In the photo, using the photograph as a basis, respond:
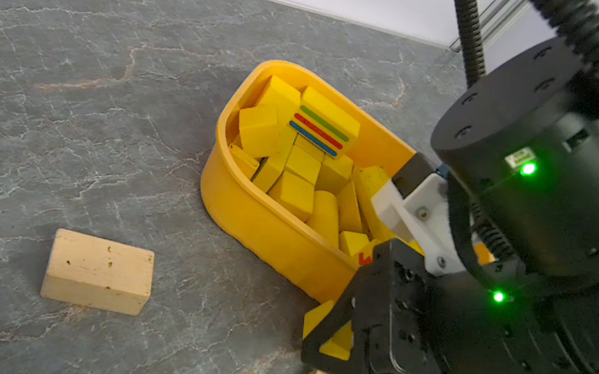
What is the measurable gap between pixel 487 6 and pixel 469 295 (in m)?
0.75

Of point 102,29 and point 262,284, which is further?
point 102,29

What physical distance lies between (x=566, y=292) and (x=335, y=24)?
55.1cm

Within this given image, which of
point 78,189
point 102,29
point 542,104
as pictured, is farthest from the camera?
point 102,29

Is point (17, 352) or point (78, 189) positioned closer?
point (17, 352)

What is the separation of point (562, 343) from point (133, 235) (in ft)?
0.78

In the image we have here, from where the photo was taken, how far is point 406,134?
1.934ft

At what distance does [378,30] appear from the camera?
72.6cm

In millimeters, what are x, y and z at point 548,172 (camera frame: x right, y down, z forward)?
(66, -4, 139)

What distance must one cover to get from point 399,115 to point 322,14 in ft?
0.57

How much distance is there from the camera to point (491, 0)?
0.83m

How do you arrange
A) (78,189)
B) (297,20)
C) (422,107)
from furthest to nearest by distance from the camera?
(422,107) > (297,20) > (78,189)

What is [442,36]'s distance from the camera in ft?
2.73

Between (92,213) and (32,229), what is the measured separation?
41mm

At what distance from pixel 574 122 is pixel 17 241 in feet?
0.89

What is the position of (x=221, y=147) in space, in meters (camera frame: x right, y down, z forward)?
(-0.054, -0.025, 0.296)

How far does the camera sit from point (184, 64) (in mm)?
429

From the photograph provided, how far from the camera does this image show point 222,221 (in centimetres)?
32.6

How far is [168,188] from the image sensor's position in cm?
33.6

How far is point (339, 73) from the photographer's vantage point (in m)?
0.58

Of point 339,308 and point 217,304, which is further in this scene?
point 217,304

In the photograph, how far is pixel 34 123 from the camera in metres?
0.30

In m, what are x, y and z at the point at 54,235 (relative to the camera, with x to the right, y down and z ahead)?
(-0.158, 0.029, 0.262)
